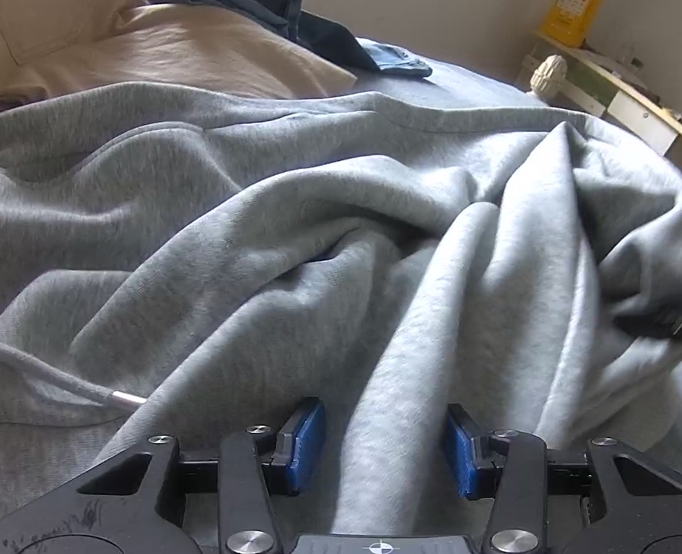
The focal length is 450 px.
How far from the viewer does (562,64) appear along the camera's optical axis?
100.5 cm

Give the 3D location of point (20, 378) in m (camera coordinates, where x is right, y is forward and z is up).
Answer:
(-0.117, 0.128, -0.033)

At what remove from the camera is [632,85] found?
1.281 m

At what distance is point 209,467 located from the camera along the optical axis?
0.095 meters

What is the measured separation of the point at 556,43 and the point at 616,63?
1.036ft

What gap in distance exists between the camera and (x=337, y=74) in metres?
0.337

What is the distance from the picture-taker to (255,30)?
30.4 cm

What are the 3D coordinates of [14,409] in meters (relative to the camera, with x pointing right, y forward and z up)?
(-0.120, 0.125, -0.044)

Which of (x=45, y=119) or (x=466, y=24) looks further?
(x=466, y=24)

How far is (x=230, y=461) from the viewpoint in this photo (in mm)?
92

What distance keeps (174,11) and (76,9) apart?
80 millimetres

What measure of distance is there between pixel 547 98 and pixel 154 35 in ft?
3.606

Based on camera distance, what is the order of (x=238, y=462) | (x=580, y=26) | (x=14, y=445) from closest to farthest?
(x=238, y=462), (x=14, y=445), (x=580, y=26)

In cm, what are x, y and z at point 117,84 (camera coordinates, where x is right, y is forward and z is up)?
(-13.4, 22.5, 11.4)

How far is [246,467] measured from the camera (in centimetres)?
8.9

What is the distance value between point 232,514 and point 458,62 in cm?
181.5

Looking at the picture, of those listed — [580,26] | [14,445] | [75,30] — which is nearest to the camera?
[14,445]

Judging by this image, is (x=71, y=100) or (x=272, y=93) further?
(x=272, y=93)

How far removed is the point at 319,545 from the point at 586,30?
6.290 feet

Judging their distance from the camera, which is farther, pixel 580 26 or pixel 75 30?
pixel 580 26

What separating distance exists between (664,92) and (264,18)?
6.108 ft

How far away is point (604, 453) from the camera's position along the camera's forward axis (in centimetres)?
8.3

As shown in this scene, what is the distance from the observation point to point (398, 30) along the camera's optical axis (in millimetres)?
1450
